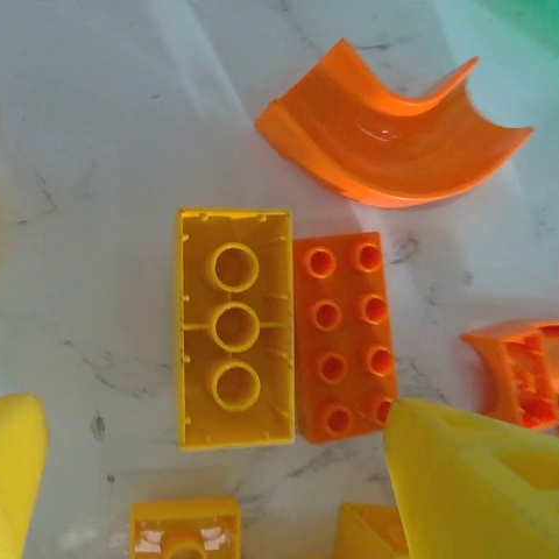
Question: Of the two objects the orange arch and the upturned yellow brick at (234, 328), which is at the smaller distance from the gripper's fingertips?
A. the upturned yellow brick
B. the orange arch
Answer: A.

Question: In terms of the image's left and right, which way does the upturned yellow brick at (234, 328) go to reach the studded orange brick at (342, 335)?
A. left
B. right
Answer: B.

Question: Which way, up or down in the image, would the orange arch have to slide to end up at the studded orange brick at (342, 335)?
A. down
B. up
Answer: A.

